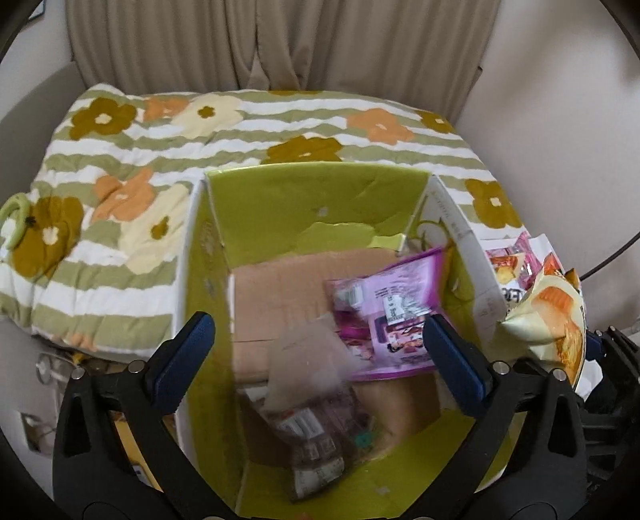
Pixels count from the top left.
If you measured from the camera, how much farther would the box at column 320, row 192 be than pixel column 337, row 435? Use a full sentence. Subtracting the depth of pixel column 337, row 435 from that of the box at column 320, row 192 gives 110 millimeters.
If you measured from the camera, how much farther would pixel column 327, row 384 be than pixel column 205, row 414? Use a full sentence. Subtracting the depth of pixel column 205, row 414 from that of pixel column 327, row 384 gives 46 millimeters.
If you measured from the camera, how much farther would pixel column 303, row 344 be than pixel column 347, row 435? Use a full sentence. Subtracting the depth of pixel column 347, row 435 from that of pixel column 303, row 344 gives 46 millimeters.
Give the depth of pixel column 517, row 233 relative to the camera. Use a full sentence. From the look of it, pixel column 517, row 233 is 671 millimeters from the camera.
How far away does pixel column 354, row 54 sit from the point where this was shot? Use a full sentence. In this image, the depth of pixel column 354, row 54 is roughly 916 millimeters.
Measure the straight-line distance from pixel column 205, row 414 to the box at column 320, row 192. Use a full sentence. The real-world distance between pixel column 205, row 414 and the box at column 320, row 192 is approximately 229 millimeters.
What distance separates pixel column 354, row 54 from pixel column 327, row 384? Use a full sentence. As the crow flies, pixel column 354, row 54 to pixel column 327, row 384 is 1275 millimeters.
